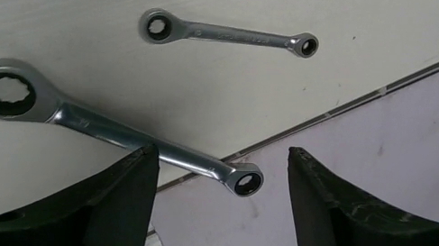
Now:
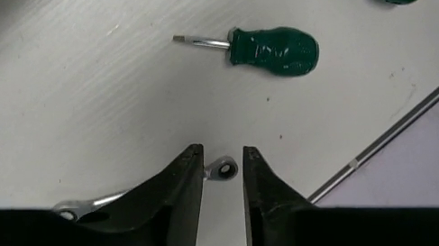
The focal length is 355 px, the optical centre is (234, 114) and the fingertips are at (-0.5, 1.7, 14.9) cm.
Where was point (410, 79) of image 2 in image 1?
out of view
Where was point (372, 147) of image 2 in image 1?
[402, 81]
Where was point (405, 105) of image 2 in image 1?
[437, 56]
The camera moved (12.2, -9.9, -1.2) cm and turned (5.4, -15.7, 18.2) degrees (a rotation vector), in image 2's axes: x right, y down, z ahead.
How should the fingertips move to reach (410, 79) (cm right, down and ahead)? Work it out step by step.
Match in image 1: out of view, so can't triangulate
Depth by eye ≈ 30.7 cm
Right of the camera = (x − centre x) × depth ÷ focal length = (410 − 234) × 30.7 ÷ 355 = 15.2 cm
Down from the camera = (y − centre y) × depth ÷ focal length = (79 − 114) × 30.7 ÷ 355 = -3.0 cm
From the fingertips = (right, down, depth) − fingertips = (15.2, -3.0, 30.7) − (-0.5, 1.7, 14.9) = (15.7, -4.7, 15.8) cm
Is that point where the fingertips would close? no
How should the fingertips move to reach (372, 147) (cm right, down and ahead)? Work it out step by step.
Match in image 1: (402, 81)
Lens distortion: small
Without the rotation = (402, 81) rotated by (-5.4, 15.7, -18.2) degrees = (519, 34)
Disparity in x = 519 − 372 = 147 px
Pixels from centre = 519 − 234 = 285 px
Depth = (focal length × move right − pixels from centre × move ahead) ÷ disparity = (355 × 12.2 − 285 × (-1.2)) ÷ 147 = (4331 − (-342)) ÷ 147 = 4673 ÷ 147 = 31.8 cm
Right of the camera = (x − centre x) × depth ÷ focal length = (372 − 234) × 31.8 ÷ 355 = 12.4 cm
Down from the camera = (y − centre y) × depth ÷ focal length = (147 − 114) × 31.8 ÷ 355 = 3.0 cm
From the fingertips = (right, down, depth) − fingertips = (12.4, 3.0, 31.8) − (-0.5, 1.7, 14.9) = (12.9, 1.3, 16.9) cm
Is that point where the fingertips would close? no
